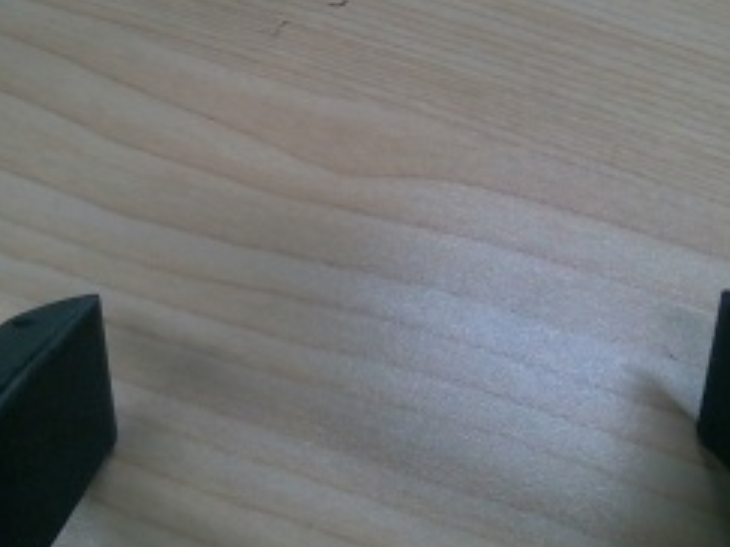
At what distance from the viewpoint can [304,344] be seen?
122 mm

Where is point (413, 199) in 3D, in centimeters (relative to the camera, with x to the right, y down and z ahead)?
(1.0, -1.6, 13.8)

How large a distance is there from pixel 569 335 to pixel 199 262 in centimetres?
7.3

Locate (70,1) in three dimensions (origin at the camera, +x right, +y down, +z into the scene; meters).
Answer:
(-0.075, -0.070, 0.164)

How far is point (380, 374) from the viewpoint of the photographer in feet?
0.392

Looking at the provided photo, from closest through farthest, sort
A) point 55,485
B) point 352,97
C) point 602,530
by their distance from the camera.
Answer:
point 55,485 < point 602,530 < point 352,97

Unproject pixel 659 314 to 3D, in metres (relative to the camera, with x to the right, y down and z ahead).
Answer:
(0.057, 0.008, 0.128)

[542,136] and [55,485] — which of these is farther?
[542,136]

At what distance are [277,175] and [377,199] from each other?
0.022m

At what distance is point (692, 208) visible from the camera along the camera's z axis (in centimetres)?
14.1

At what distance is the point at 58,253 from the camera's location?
128 mm

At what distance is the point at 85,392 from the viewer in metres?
0.080

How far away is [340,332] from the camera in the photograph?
0.404 ft

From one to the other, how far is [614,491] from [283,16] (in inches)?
5.14

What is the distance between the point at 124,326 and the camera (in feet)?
0.399

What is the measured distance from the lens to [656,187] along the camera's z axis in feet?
0.469

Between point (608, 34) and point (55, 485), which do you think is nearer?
point (55, 485)

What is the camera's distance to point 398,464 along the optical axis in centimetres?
11.2

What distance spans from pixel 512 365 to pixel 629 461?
0.025 m

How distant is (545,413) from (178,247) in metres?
0.077

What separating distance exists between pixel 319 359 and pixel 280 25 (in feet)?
0.293

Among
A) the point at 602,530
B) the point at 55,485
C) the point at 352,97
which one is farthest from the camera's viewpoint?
the point at 352,97

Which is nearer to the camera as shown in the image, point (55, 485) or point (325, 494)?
point (55, 485)
